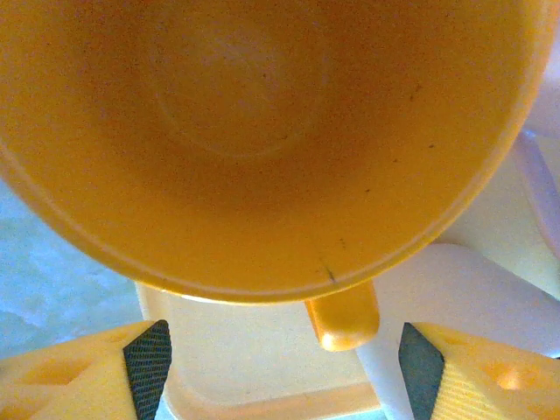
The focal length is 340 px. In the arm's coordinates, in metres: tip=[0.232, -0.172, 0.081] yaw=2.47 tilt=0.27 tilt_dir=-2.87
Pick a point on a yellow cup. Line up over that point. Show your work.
Yellow cup: pixel (262, 131)
Going straight down, the gripper lands at: (261, 232)
Offset right in the image: about 0.000 m
Offset up in the image: about 0.047 m
Image right, in the arm's axes = (cos(yaw), sin(yaw)) = (cos(2.47), sin(2.47)) = (-0.783, 0.622)
Image up, in the arm's axes = (-sin(yaw), cos(yaw)) = (-0.622, -0.783)
Move = offset right * image right + offset up * image up = 0.000 * (-0.783, 0.622) + 0.047 * (-0.622, -0.783) = (-0.029, -0.037) m
Goal = tip + move = (0.232, -0.172) + (-0.029, -0.037) = (0.203, -0.209) m
Length of the move = sqrt((-0.029)^2 + (-0.037)^2) = 0.047 m
Lined up before moving (within 0.02 m)? 0.047 >= 0.02, so no
